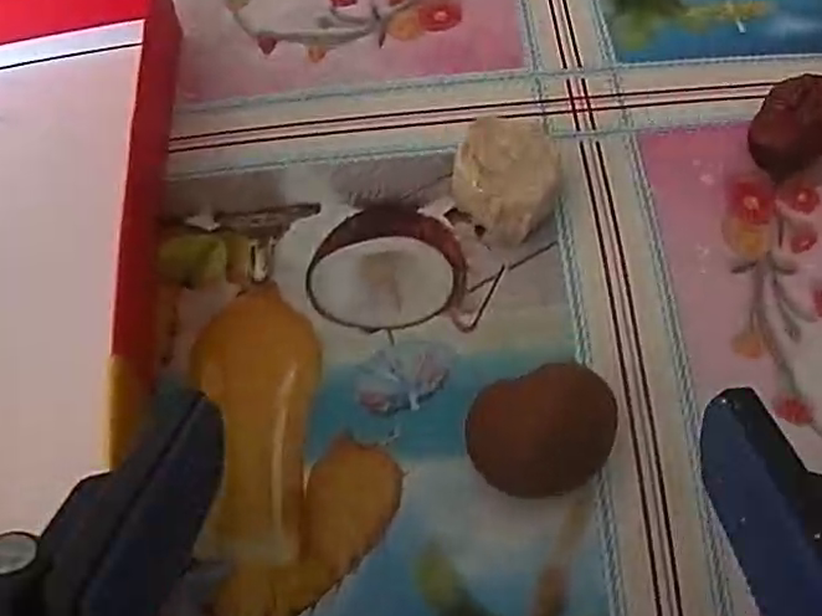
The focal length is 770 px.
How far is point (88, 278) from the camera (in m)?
0.156
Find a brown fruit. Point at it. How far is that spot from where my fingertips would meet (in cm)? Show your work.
Where the fingertips would meet: pixel (456, 404), depth: about 13.1 cm
Brown fruit: pixel (539, 430), depth: about 12.3 cm
Ahead = object depth - fingertip depth = 12.3 - 13.1 = -0.8 cm
Right of the fingertips: about 1.4 cm
Down from the fingertips: about 0.3 cm
Straight-line distance = sqrt(ahead^2 + right^2 + down^2) = sqrt((-0.8)^2 + 1.4^2 + 0.3^2) = 1.6 cm
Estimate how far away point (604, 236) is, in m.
0.162
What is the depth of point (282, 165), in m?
0.177
